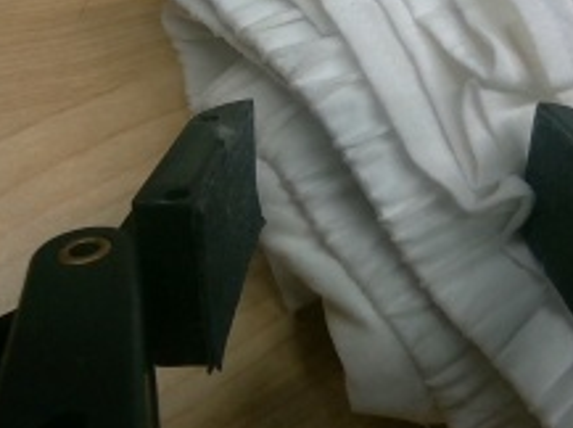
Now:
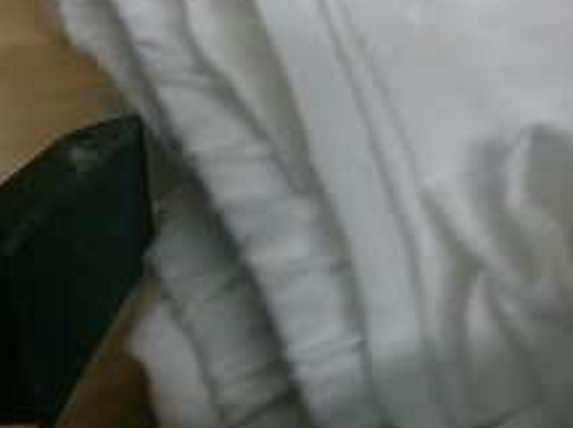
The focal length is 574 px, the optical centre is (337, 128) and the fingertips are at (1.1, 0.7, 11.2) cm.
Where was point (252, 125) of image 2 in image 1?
[285, 0]
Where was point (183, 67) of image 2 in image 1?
out of view
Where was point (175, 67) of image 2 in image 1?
out of view
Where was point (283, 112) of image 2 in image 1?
out of view
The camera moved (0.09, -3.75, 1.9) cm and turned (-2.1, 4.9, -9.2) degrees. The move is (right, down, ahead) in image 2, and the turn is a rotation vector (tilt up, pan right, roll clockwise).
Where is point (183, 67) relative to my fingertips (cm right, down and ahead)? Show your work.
In image 1: out of view, so can't triangulate
Estimated depth ≈ 10.1 cm
Right of the camera = (x - centre x) · depth / focal length = (183 - 337) · 10.1 / 574 = -2.7 cm
Down from the camera = (y - centre y) · depth / focal length = (67 - 128) · 10.1 / 574 = -1.1 cm
Offset = (right, down, depth) - fingertips = (-2.7, -1.1, 10.1) - (1.1, 0.7, 11.2) = (-3.8, -1.8, -1.1) cm
Would the fingertips close on that exact spot? no
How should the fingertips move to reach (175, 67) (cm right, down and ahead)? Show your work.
In image 1: out of view, so can't triangulate
Estimated depth ≈ 10.0 cm
Right of the camera = (x - centre x) · depth / focal length = (175 - 337) · 10.0 / 574 = -2.8 cm
Down from the camera = (y - centre y) · depth / focal length = (67 - 128) · 10.0 / 574 = -1.1 cm
Offset = (right, down, depth) - fingertips = (-2.8, -1.1, 10.0) - (1.1, 0.7, 11.2) = (-3.9, -1.8, -1.2) cm
Would the fingertips close on that exact spot? no
